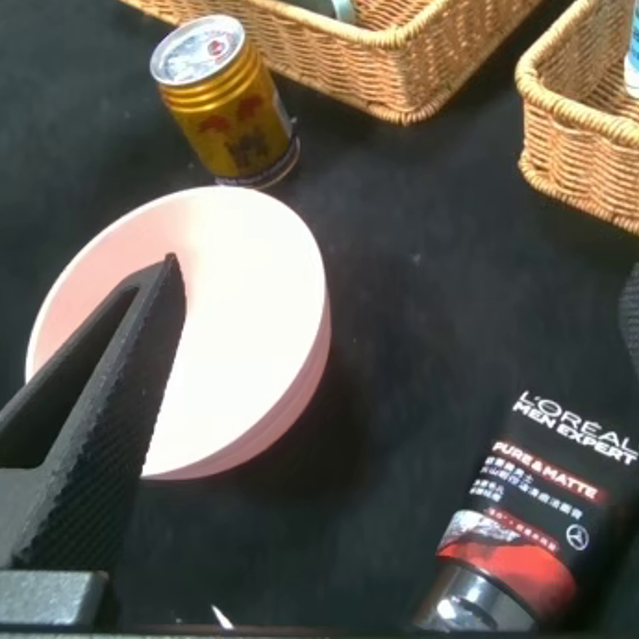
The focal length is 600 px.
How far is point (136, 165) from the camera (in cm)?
45.7
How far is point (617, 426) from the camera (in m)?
0.27
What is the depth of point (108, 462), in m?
0.09
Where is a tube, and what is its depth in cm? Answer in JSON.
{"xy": [569, 475], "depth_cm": 24.8}
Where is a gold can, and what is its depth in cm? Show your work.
Location: (219, 93)
Opposite edges: (181, 127), (272, 81)
Size in the image = √((272 - 181)² + (127 - 81)²) = 102 px
Physical size ≈ 6.1 cm
Depth = focal length × physical size / size in the image = 600 × 6.1 / 102 = 35.9 cm
